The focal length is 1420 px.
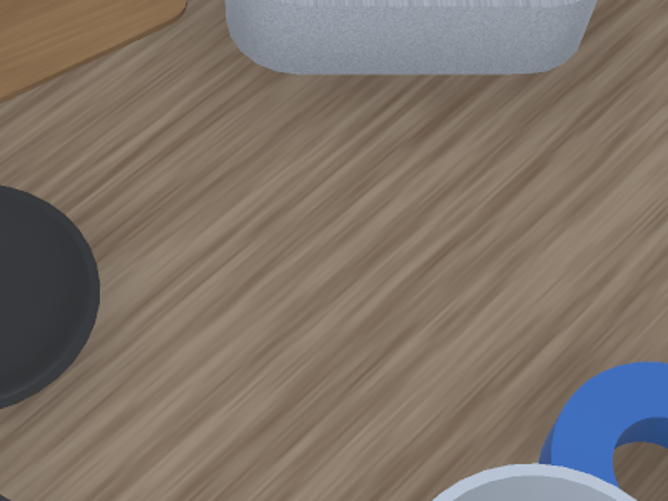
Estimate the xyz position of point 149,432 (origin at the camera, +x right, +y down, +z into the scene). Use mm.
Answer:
(-55, 54, 421)

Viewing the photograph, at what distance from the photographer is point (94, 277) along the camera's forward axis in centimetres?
42.8

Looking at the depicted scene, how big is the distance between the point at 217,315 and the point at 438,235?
78 millimetres

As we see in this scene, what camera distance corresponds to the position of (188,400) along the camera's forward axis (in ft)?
1.401

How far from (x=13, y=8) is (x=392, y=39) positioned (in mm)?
132

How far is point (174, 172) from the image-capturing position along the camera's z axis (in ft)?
1.531

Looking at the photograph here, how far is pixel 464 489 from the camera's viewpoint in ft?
1.112

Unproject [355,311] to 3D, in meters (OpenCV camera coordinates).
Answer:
(0.007, 0.019, 0.448)

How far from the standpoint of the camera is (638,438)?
1.418 ft

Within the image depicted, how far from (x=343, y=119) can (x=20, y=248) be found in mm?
118

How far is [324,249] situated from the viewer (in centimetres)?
45.8

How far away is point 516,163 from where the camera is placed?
482mm

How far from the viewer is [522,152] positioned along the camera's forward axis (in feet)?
1.589

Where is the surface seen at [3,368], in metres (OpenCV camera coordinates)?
(-0.098, 0.035, 0.422)

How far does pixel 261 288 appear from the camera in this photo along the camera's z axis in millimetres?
448

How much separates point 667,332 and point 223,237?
0.145 metres
